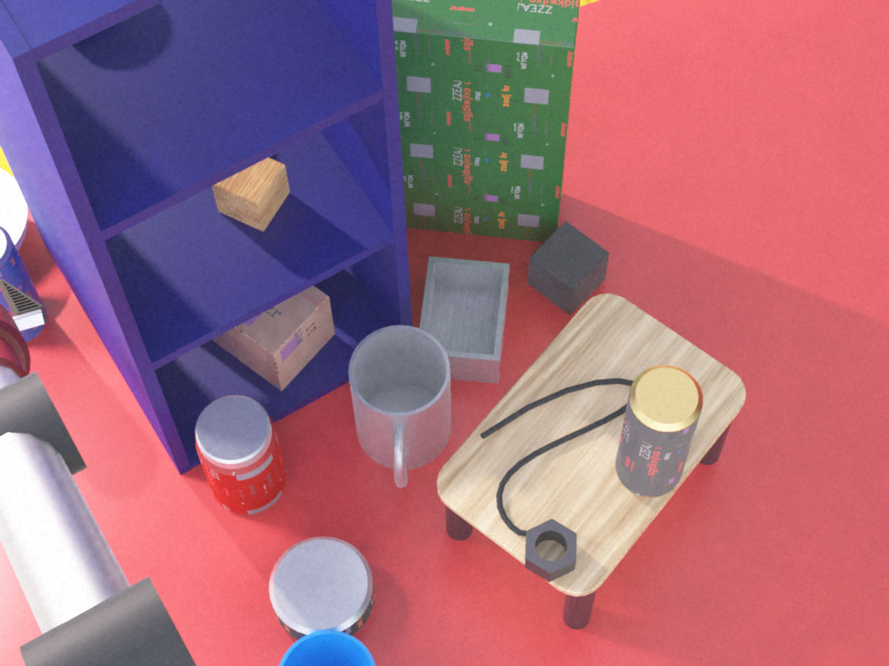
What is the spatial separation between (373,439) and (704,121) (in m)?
0.476

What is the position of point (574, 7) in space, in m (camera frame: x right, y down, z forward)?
(0.102, -0.254, 1.273)

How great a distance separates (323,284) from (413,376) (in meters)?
0.131

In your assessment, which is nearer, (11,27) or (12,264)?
(11,27)

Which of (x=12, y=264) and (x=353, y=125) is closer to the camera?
(x=353, y=125)

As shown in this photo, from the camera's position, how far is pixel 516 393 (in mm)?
1319

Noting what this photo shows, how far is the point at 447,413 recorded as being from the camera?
1.371m

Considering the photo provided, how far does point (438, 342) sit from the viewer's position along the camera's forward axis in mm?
1344

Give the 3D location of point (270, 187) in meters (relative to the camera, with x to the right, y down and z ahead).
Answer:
(-0.134, -0.113, 1.261)

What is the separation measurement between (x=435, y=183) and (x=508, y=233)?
0.098 metres

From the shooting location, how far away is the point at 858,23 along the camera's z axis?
1.631 metres

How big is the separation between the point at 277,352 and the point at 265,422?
0.281 ft

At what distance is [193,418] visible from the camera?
142.5 cm

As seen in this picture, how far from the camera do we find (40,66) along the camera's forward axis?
44.37 inches

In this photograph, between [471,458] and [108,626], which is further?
[471,458]

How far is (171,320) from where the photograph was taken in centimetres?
125.2

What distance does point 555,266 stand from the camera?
144.7cm
